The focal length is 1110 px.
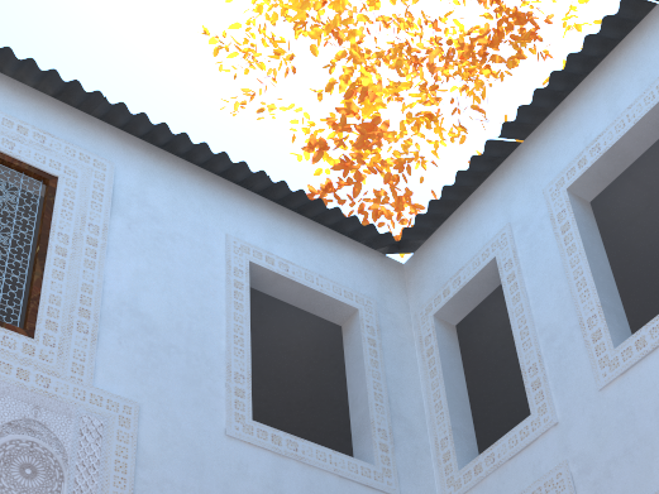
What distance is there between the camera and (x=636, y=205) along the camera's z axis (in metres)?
5.98

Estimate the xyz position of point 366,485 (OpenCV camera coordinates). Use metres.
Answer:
(0.16, 1.04, 4.78)

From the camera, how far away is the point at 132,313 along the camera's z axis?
4629mm

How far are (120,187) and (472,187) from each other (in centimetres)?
190

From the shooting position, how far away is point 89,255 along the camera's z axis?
15.4ft

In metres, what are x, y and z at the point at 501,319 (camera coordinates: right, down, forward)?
(1.00, 0.42, 6.51)

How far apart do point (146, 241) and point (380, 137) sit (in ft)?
15.3

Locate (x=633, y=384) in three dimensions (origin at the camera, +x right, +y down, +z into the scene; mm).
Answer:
(1164, 532, 4286)

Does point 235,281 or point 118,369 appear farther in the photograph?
point 235,281

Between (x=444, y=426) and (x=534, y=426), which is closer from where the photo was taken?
(x=534, y=426)

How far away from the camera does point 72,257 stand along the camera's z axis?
4.63 meters

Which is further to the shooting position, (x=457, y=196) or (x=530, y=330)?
(x=457, y=196)

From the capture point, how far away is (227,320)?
4.95 m

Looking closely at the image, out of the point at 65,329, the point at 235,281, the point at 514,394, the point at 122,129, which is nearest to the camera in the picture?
the point at 65,329

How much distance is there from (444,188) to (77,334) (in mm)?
2238

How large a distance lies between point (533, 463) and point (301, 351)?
7.47 ft

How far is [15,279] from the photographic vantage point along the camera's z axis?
19.9ft

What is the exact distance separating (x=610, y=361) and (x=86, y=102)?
2719mm

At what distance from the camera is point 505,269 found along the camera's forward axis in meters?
5.31

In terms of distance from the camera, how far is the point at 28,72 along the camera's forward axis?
5.21 meters

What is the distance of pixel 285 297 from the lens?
18.1 ft

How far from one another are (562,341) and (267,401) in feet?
8.56

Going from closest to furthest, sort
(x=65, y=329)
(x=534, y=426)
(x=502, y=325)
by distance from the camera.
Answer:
(x=65, y=329) < (x=534, y=426) < (x=502, y=325)
